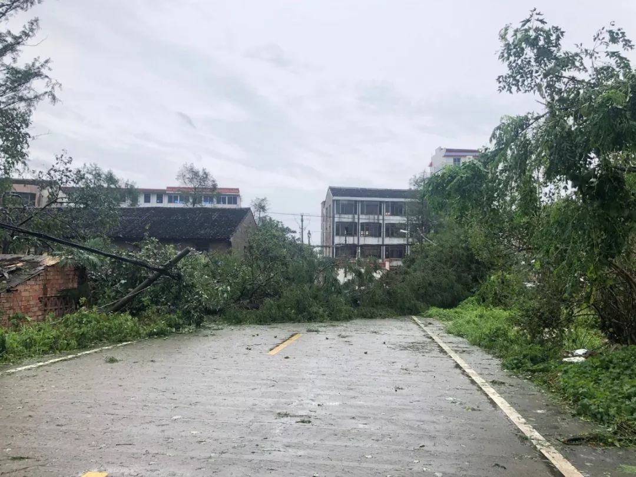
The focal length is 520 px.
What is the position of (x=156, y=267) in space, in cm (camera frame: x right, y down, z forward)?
(-450, 80, 1455)

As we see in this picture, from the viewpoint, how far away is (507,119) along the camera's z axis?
21.6ft

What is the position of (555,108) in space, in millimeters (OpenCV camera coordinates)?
(2811, -1536, 6152)

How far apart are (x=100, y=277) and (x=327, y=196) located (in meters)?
53.5

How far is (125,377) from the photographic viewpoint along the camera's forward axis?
7660 millimetres

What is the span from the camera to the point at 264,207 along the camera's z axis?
61125mm

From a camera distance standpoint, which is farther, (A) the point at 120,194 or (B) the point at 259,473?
(A) the point at 120,194

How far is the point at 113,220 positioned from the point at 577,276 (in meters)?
20.7

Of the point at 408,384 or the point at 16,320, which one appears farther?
the point at 16,320

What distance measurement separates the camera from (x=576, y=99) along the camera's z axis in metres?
6.05

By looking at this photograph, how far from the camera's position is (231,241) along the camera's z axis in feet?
115

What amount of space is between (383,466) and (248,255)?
16.6 meters

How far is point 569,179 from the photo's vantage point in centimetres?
614

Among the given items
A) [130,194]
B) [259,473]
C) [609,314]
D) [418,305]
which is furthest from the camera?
[130,194]

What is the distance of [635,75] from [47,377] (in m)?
8.64

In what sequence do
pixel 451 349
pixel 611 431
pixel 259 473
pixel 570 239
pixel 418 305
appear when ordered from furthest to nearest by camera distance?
pixel 418 305
pixel 451 349
pixel 570 239
pixel 611 431
pixel 259 473

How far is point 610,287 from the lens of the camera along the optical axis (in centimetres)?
946

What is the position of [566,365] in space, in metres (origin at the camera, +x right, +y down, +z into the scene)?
(3.95, 2.02, 8.27)

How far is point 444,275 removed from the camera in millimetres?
23625

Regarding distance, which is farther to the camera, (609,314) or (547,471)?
(609,314)

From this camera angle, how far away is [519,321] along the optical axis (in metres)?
10.9

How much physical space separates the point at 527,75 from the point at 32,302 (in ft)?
40.5

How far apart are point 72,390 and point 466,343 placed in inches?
379
